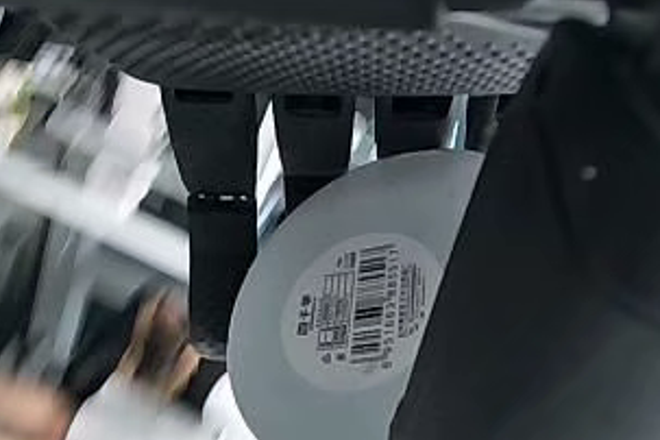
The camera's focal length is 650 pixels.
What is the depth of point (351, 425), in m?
0.101
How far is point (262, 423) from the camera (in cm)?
10.5
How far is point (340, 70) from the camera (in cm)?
8.7
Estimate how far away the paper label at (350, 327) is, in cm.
11.5
